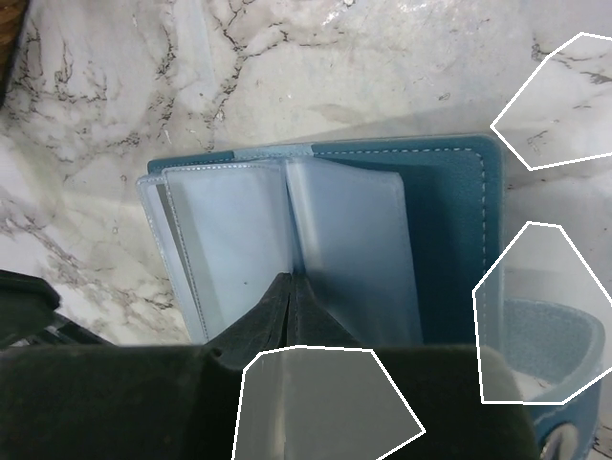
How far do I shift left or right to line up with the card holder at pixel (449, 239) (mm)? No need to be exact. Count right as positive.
43

